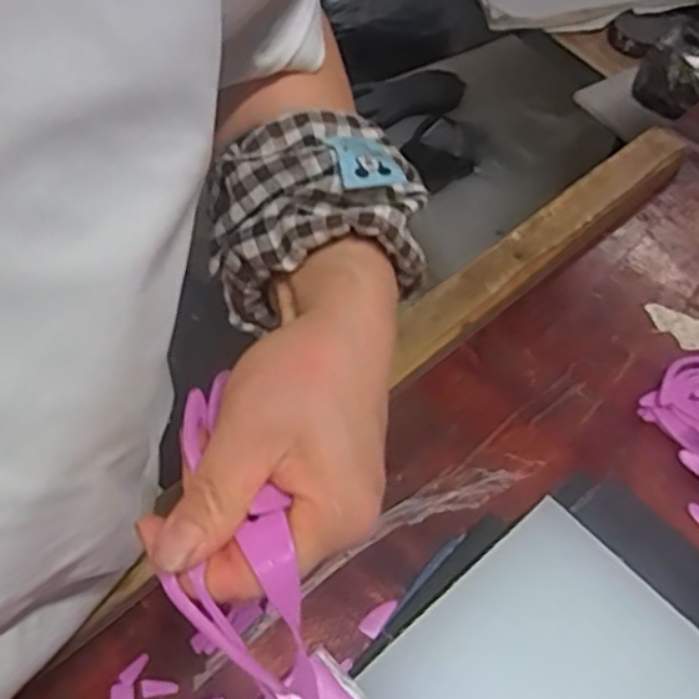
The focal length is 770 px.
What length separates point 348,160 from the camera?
29.2 cm

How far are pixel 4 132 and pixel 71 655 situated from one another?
28.6cm

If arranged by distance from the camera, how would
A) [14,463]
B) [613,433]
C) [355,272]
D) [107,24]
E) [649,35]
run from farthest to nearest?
[649,35]
[613,433]
[355,272]
[14,463]
[107,24]

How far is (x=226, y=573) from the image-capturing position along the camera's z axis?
0.24 meters

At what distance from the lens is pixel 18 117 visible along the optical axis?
0.563 feet

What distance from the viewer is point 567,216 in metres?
0.54

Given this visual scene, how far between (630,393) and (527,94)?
1.35 meters

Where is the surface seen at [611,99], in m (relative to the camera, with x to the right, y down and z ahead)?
(0.306, -0.300, 0.959)

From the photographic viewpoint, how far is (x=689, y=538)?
17.07 inches

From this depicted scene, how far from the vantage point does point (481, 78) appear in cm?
175.4

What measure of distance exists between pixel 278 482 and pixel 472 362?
25.8 centimetres

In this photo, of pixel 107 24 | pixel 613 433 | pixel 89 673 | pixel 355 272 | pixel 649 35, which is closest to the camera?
pixel 107 24

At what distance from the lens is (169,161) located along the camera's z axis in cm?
20.7

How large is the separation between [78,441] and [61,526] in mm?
29

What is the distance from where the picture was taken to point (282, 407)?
25.3cm

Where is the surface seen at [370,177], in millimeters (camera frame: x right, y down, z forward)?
(7, -64, 289)

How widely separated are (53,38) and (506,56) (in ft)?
5.57

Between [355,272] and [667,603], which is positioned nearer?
[355,272]

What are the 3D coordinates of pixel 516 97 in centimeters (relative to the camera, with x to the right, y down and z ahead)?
(35.1, -54.5, 170.9)

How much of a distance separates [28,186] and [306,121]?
153 mm

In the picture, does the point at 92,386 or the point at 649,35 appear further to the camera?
the point at 649,35

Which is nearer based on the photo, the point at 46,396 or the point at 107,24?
the point at 107,24

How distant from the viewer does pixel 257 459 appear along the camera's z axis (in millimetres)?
247
